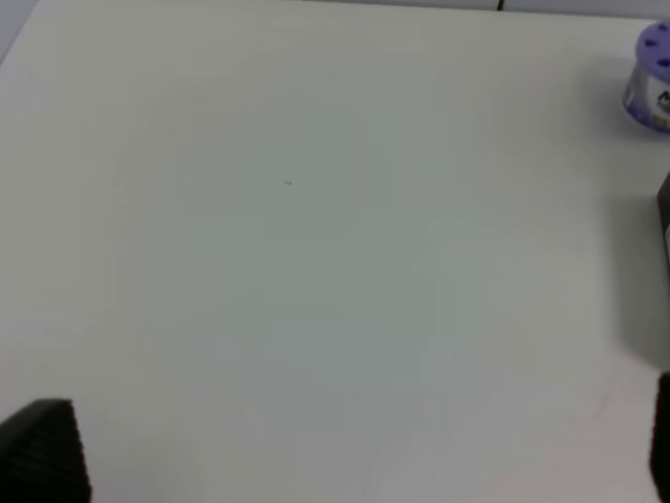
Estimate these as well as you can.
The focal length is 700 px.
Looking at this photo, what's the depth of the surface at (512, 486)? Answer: 38.0 centimeters
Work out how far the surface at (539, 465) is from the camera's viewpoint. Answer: 38.8 centimeters
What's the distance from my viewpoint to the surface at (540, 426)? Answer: 40.3 centimeters
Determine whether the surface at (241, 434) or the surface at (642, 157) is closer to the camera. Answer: The surface at (241, 434)
